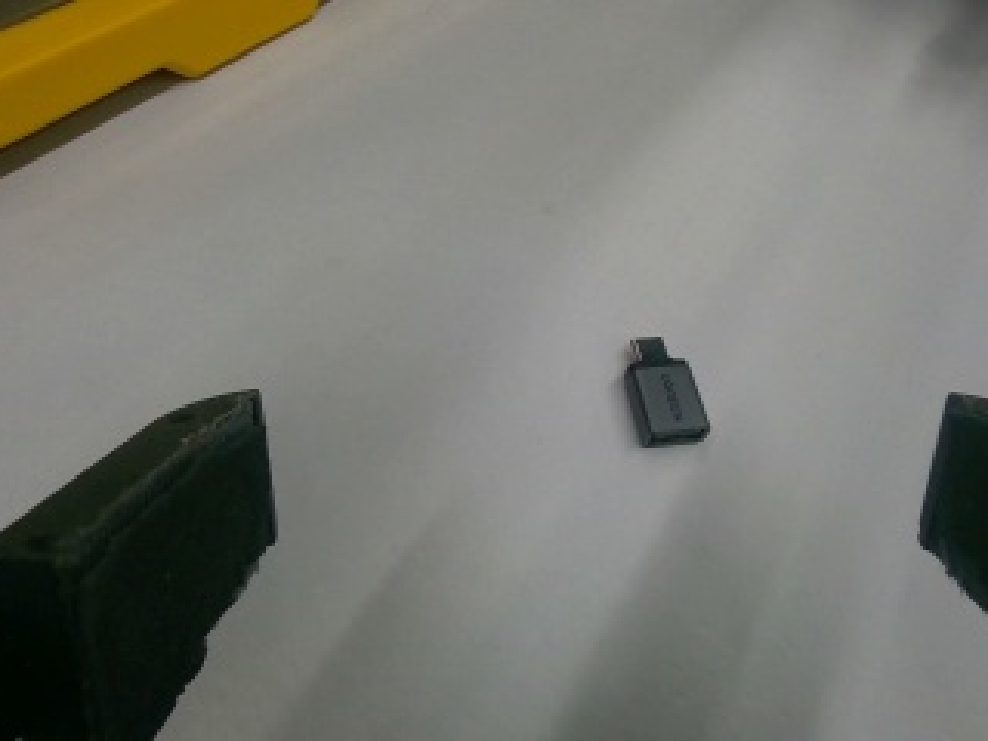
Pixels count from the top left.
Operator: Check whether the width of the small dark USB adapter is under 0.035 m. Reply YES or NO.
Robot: YES.
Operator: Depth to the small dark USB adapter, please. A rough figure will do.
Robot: About 0.15 m.
